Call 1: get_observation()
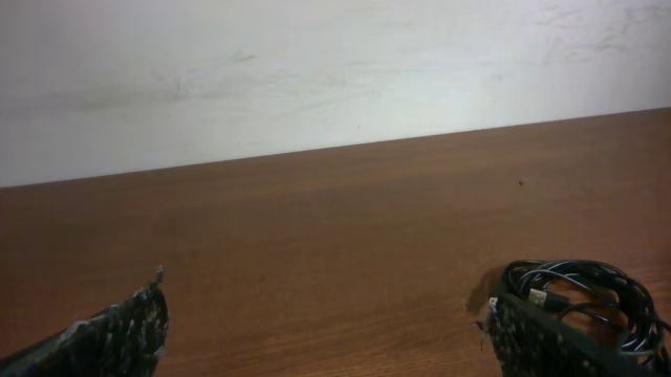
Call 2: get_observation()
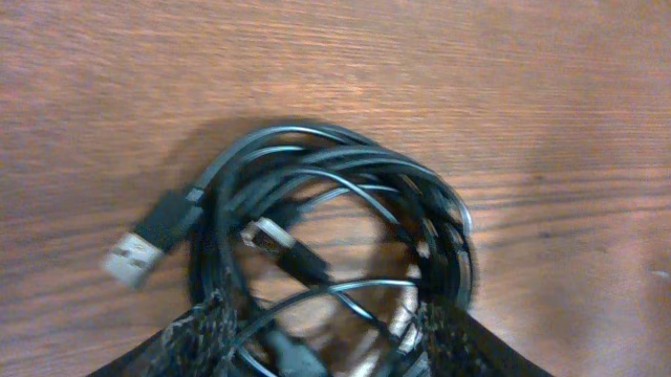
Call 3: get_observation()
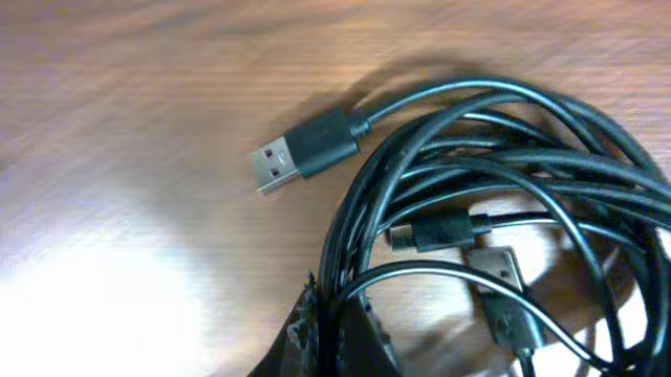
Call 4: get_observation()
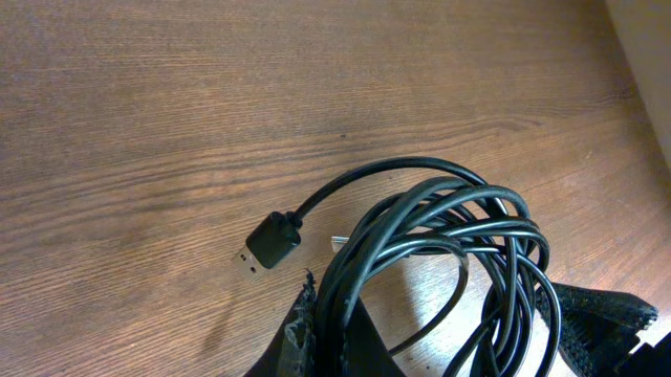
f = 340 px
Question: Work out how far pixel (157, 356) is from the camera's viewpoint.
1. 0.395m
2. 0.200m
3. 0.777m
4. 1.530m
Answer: 2.

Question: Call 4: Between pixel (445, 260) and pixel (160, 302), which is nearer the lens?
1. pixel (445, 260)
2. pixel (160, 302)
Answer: 2.

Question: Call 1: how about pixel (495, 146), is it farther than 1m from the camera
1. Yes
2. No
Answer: 2.

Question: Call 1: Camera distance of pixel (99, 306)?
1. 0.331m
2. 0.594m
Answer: 1.

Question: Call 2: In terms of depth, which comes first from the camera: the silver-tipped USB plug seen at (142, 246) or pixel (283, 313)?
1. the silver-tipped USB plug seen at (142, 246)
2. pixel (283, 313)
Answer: 1.

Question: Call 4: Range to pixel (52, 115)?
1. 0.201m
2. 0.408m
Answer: 1.

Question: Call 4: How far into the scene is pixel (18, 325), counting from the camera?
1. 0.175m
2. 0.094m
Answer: 1.

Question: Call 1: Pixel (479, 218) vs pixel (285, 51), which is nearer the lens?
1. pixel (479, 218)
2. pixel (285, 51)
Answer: 1.

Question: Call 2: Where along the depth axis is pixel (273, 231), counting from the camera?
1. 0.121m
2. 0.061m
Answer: 1.

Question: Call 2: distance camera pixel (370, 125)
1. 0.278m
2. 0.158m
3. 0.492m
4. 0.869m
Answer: 2.

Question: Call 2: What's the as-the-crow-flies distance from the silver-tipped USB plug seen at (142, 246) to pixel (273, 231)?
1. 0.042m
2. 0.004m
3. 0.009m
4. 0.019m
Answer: 1.

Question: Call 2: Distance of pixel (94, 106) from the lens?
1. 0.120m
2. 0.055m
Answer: 1.

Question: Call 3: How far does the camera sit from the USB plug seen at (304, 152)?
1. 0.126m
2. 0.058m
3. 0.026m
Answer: 1.

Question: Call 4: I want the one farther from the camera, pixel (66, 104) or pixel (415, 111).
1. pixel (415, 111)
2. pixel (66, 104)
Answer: 1.

